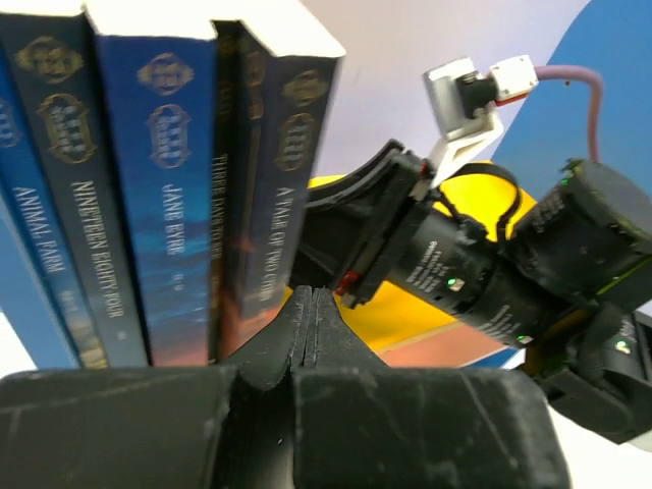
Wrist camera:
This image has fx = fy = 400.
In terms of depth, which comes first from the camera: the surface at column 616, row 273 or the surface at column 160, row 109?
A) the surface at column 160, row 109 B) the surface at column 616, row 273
A
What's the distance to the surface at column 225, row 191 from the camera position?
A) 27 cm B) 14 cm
B
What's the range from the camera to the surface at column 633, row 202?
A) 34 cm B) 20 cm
B
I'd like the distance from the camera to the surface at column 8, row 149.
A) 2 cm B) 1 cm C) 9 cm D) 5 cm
C
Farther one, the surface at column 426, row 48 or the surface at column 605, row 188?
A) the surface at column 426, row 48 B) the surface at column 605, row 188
A
